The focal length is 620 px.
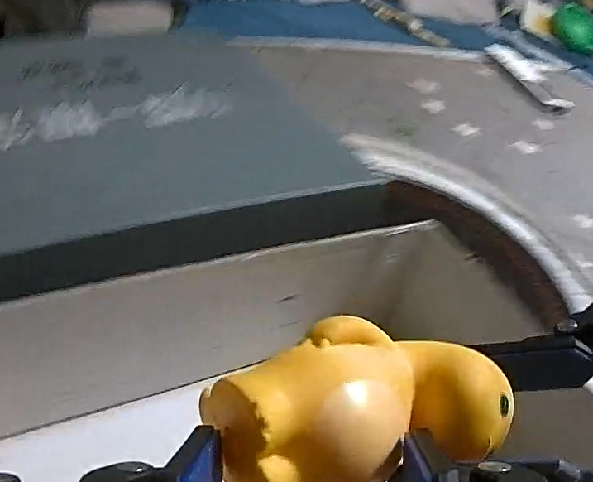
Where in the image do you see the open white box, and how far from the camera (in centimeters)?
(38,354), 19.4 centimeters

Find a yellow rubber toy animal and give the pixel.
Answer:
[327,429]

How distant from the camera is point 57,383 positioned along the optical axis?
207 millimetres

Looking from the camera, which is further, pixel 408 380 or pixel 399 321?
pixel 399 321

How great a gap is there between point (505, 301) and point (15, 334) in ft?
0.630

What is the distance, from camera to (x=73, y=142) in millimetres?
257

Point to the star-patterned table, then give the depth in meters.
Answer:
(592,172), 0.582 meters

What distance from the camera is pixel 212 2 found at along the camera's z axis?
1.676 meters

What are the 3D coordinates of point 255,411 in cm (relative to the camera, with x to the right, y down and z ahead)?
(-0.9, 3.7, 13.0)

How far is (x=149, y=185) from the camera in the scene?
0.244 meters

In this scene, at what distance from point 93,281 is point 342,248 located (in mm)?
101

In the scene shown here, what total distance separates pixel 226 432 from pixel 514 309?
15.5 centimetres

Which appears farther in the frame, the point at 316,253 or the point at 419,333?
the point at 419,333

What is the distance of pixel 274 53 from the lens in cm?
58.4

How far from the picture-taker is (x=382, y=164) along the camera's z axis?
1.517 feet

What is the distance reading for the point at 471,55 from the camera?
2.584 ft

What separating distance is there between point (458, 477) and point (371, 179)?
0.196 metres

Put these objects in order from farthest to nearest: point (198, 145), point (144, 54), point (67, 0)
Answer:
point (67, 0), point (144, 54), point (198, 145)

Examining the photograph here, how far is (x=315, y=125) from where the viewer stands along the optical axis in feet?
1.051

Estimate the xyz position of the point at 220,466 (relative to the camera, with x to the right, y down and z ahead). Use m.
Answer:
(-0.018, 0.052, 0.135)
